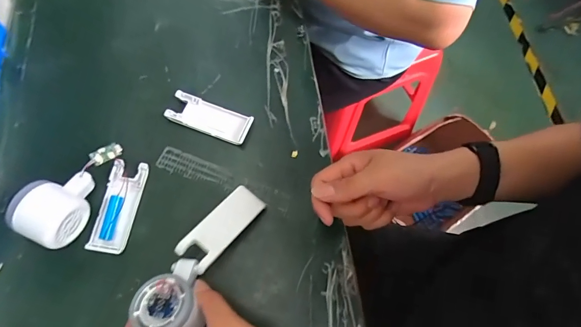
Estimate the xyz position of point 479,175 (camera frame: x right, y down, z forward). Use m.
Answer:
(0.189, 0.012, 0.368)

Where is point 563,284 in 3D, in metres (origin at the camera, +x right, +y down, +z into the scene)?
(0.205, 0.091, 0.277)

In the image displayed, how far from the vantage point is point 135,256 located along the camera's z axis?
0.409 meters

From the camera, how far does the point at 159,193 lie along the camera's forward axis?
43.2 centimetres

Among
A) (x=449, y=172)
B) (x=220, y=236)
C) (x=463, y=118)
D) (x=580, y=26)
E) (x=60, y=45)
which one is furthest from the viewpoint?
(x=580, y=26)

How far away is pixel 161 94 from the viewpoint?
48.3cm

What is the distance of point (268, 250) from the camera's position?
40.7 cm

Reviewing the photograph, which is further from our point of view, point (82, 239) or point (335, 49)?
point (335, 49)

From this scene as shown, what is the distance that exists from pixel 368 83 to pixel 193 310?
0.531 metres

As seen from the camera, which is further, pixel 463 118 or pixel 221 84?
pixel 463 118

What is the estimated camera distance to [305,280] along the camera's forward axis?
40.2 centimetres

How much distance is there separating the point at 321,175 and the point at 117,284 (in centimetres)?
24.7

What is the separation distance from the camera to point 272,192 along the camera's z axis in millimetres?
432

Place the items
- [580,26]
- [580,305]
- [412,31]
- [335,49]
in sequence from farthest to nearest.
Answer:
1. [580,26]
2. [335,49]
3. [412,31]
4. [580,305]

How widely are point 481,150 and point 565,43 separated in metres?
1.652

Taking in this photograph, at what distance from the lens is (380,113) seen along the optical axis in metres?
1.337

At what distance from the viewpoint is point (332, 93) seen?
0.733 metres

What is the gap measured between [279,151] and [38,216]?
264 mm

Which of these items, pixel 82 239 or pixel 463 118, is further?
pixel 463 118

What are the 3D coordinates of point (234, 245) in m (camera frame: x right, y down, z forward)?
(-0.061, 0.090, 0.405)

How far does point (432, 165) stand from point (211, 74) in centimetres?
30.8

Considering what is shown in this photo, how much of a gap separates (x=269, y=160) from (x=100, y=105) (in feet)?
0.763

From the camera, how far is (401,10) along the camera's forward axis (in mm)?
438
